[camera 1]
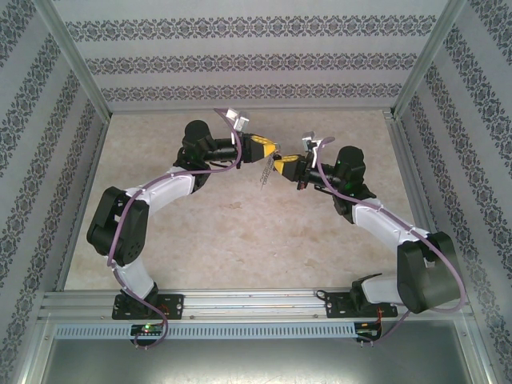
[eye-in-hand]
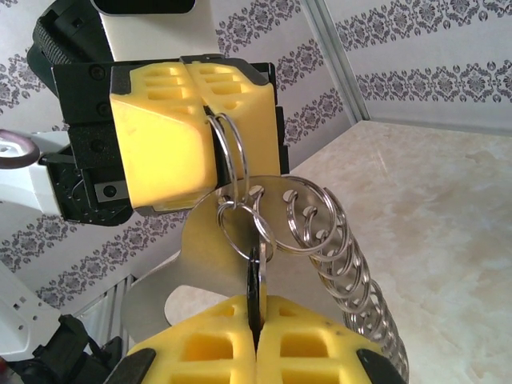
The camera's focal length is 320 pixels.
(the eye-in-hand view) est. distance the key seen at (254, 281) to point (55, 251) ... 31.0 inches
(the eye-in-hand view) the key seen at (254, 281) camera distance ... 3.1 inches
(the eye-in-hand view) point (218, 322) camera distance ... 2.9 inches
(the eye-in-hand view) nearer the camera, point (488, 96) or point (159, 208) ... point (159, 208)
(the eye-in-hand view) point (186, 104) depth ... 3.4 inches
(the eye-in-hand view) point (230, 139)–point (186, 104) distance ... 0.7 inches
